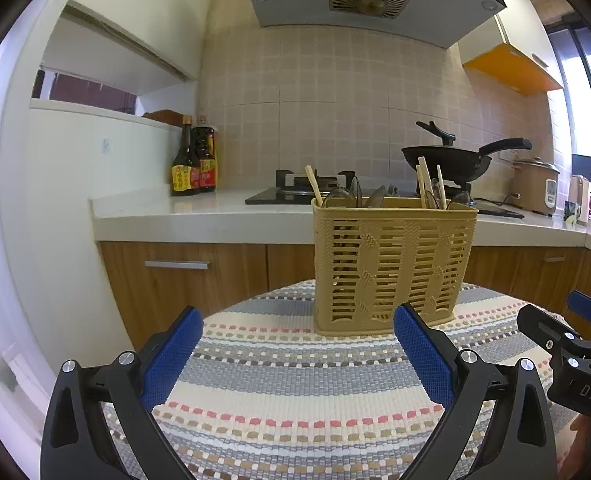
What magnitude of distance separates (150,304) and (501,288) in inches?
32.72

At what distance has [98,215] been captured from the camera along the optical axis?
39.9cm

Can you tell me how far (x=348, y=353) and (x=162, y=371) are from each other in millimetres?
204

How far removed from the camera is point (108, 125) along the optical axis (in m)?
0.395

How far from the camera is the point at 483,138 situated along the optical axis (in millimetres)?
836

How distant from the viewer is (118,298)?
45.2cm

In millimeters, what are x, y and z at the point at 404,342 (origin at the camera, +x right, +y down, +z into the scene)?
(51, 48, 96)

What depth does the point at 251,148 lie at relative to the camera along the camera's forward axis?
2.983 ft

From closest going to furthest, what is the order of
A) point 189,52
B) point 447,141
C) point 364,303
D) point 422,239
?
1. point 422,239
2. point 364,303
3. point 447,141
4. point 189,52

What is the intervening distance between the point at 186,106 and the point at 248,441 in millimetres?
1097

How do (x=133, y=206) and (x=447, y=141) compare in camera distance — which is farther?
(x=447, y=141)

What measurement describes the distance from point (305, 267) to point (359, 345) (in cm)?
19.1

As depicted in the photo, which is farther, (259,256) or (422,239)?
(259,256)

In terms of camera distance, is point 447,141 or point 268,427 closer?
point 268,427

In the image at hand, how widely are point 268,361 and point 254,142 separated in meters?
0.867

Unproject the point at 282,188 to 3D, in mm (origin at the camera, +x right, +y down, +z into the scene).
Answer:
(-39, -150, 679)

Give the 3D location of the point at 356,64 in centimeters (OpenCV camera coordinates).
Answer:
(25.6, -74.8, 78.8)

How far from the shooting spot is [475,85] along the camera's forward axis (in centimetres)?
75.6

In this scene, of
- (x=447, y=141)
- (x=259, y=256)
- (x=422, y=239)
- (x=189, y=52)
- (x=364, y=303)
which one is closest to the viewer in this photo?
(x=422, y=239)

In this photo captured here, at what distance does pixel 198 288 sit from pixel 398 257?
1.194ft

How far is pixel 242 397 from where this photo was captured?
17.6 cm

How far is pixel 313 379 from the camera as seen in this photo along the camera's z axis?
198mm

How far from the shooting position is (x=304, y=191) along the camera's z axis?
59.8 cm
